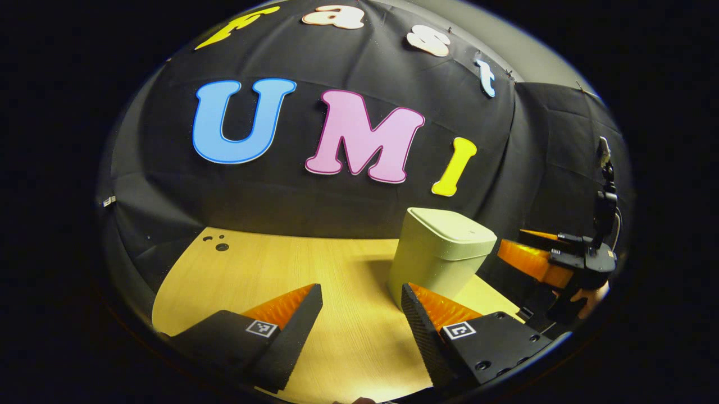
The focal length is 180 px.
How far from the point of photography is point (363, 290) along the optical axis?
48.0cm

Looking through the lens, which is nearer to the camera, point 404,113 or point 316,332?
point 316,332

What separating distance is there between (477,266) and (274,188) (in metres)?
0.645

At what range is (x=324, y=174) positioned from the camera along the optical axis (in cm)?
56.6

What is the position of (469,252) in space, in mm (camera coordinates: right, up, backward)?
(227, -107, -312)

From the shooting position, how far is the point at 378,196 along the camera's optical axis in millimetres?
644

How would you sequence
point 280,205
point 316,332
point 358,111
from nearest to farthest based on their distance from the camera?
point 316,332
point 358,111
point 280,205

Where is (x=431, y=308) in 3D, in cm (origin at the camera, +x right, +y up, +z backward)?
(4.9, -8.0, -9.9)

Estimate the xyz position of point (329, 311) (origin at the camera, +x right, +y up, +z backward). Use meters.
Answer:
(-0.079, -0.304, -0.380)

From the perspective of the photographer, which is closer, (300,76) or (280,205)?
(300,76)

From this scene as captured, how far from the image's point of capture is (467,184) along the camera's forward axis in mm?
693

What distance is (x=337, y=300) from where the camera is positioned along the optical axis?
0.426 meters

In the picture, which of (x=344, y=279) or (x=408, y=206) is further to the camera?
(x=408, y=206)

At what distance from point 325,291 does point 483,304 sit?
0.532 m

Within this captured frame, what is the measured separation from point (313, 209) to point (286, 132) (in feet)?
1.017

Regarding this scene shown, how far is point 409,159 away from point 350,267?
465mm

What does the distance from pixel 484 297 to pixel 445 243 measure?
0.433 metres

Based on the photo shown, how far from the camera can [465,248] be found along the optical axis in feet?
1.002

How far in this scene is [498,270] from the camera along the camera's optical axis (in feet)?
2.135

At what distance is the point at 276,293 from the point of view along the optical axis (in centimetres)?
39.9

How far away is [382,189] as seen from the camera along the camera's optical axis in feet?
2.079

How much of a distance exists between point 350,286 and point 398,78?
2.497 feet

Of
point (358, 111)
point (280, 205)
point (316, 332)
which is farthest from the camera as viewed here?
point (280, 205)
